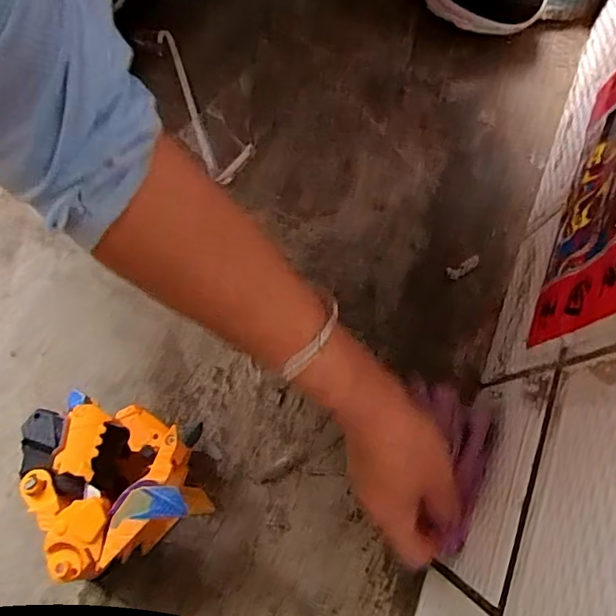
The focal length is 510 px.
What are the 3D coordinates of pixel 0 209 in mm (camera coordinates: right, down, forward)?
(-279, -89, 464)

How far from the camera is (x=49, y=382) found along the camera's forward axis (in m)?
0.424

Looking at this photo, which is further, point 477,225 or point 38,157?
point 477,225

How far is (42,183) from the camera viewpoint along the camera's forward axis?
0.221 m

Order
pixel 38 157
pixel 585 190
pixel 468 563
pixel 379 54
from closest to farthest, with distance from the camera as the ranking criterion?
pixel 38 157
pixel 468 563
pixel 585 190
pixel 379 54

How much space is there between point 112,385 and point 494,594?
0.315 m

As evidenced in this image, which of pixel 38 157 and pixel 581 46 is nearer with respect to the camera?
pixel 38 157

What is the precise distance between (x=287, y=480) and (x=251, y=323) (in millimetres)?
182

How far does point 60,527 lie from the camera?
1.105ft

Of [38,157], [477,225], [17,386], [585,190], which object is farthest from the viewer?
[477,225]

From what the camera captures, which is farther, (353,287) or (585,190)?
(353,287)

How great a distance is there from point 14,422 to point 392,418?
31.1 cm

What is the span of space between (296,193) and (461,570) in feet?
1.078

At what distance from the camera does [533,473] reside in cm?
28.4

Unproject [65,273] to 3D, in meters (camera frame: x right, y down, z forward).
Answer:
(-0.214, -0.030, 0.452)

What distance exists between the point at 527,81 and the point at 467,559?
1.451 ft

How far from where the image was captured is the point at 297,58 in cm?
51.5

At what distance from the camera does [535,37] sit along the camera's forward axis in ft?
1.690

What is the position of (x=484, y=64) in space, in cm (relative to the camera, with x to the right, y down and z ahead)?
(17.7, -24.4, 51.1)

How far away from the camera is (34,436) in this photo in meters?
0.370

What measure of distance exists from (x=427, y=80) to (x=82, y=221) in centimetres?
40.0

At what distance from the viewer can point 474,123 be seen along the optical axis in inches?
19.56

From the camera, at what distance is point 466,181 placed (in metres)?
0.479
